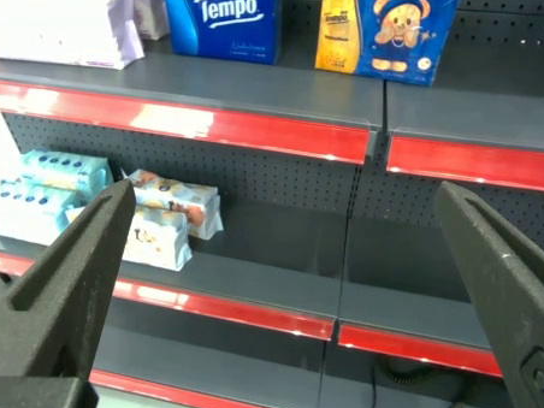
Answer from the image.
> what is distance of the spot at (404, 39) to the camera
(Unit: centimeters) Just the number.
49.3
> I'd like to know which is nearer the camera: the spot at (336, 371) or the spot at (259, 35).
spot at (259, 35)
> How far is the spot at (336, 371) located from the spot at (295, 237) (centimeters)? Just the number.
38.0
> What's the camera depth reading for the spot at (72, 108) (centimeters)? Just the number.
48.9
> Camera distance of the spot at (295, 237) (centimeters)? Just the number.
83.5
